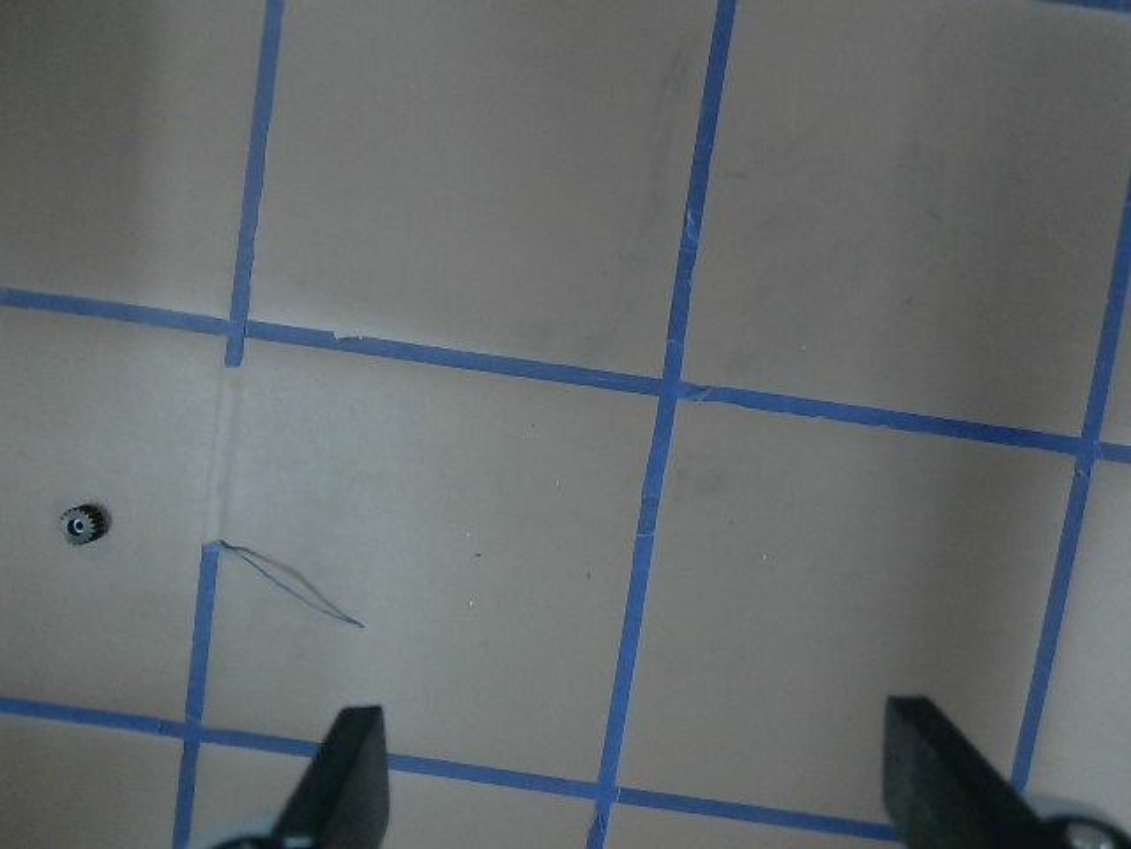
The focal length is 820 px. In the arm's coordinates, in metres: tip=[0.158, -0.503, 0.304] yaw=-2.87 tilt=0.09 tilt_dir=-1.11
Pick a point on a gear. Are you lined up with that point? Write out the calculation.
Gear: at (83, 522)
Spot straight below the gripper: (601, 511)
Error right in the image: about -0.296 m
Error up in the image: about 0.000 m
Image right, in the arm's axes = (cos(yaw), sin(yaw)) = (cos(-2.87), sin(-2.87)) = (-0.963, -0.268)
Image up, in the arm's axes = (-sin(yaw), cos(yaw)) = (0.268, -0.963)
Move = error right * image right + error up * image up = -0.296 * (-0.963, -0.268) + 0.000 * (0.268, -0.963) = (0.285, 0.079) m
Goal = tip + move = (0.158, -0.503) + (0.285, 0.079) = (0.443, -0.424) m
Length of the move = sqrt(0.285^2 + 0.079^2) = 0.296 m
Lined up (within 0.02 m)? 0.296 >= 0.02, so no
